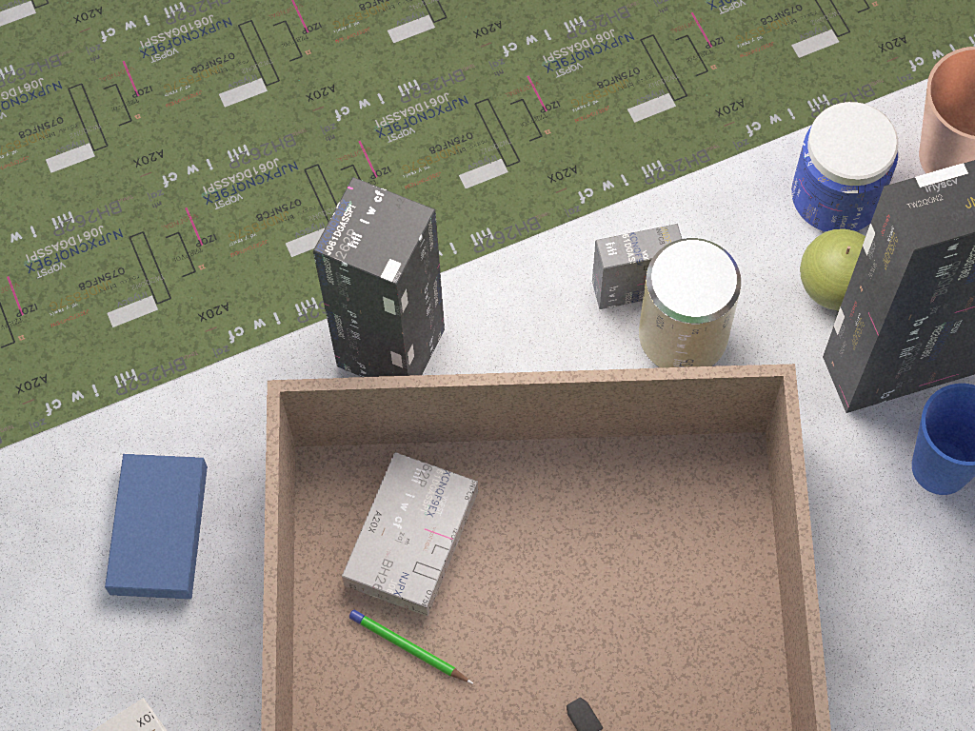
Guess how far pixel x=220, y=288 is from the lens.
2.42 m
Can you tell how far the pen @ x=407, y=645 is from the camera?
1.53 m
What's the depth to pixel x=856, y=184?
1.59 m
How far does pixel x=546, y=579 lie from the point of view of this shot?
1.55 m
Tell me the distance from the viewpoint to the box @ x=410, y=534.
1.54 m
